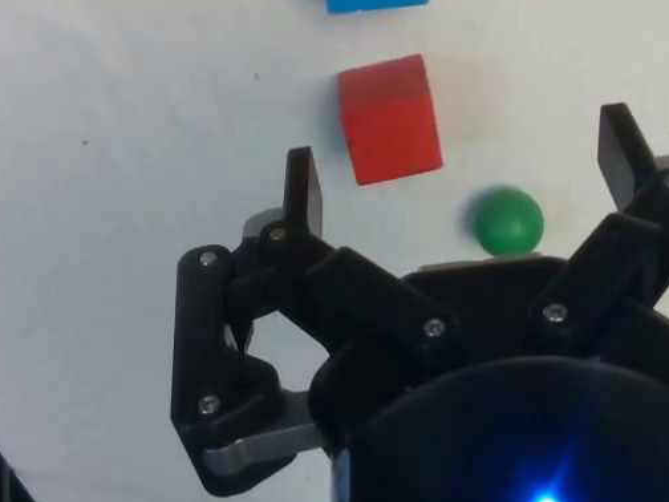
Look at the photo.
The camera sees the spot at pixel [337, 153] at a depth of 50 cm.
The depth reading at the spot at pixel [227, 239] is 54 cm.
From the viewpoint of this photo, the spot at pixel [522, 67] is 46 cm away.
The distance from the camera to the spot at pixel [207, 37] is 45 cm.
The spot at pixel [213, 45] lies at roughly 46 cm from the camera.
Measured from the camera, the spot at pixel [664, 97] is 47 cm away.
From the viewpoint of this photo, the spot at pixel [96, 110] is 48 cm away.
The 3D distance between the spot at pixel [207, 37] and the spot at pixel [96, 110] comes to 8 cm.
